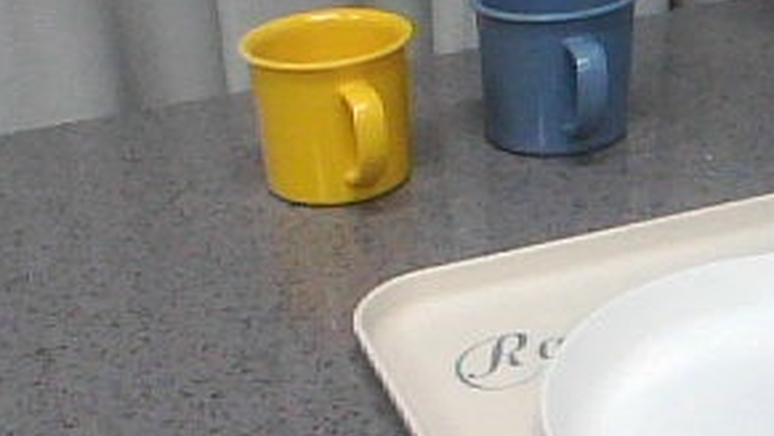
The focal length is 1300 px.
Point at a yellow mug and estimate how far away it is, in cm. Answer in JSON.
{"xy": [331, 81], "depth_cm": 55.6}
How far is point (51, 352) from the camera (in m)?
0.500
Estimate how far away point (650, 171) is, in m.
0.587
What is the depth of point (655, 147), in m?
0.611
